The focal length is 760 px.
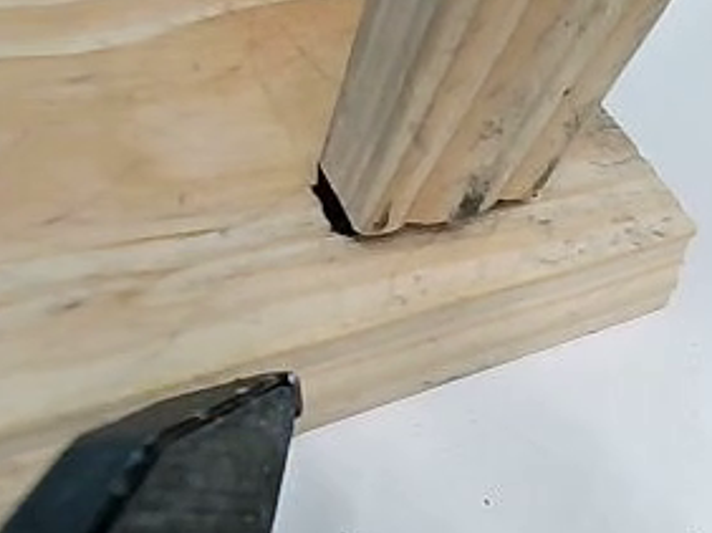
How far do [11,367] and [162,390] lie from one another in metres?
0.02

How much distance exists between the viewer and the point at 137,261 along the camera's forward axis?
0.459ft

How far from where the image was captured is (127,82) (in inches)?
6.72

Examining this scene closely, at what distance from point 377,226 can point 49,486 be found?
8.2cm

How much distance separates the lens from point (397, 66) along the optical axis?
0.12m

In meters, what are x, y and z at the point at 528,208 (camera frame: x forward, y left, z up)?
(0.155, -0.035, 0.012)

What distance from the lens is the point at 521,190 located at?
151 millimetres

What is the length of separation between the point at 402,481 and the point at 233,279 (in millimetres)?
47

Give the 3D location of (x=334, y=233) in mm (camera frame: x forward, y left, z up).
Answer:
(147, 4, 6)

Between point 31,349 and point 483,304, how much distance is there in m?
0.07

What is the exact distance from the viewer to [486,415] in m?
0.15

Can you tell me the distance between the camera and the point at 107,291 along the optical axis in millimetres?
135

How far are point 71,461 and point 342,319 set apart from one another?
66mm

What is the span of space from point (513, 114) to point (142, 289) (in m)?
0.07

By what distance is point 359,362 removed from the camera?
13.9 cm

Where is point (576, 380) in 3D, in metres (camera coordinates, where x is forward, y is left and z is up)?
(0.156, -0.046, -0.024)

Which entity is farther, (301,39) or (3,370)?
(301,39)

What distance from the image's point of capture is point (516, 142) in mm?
135

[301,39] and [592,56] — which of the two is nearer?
[592,56]

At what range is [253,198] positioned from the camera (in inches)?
5.98

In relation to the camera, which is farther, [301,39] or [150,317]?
[301,39]
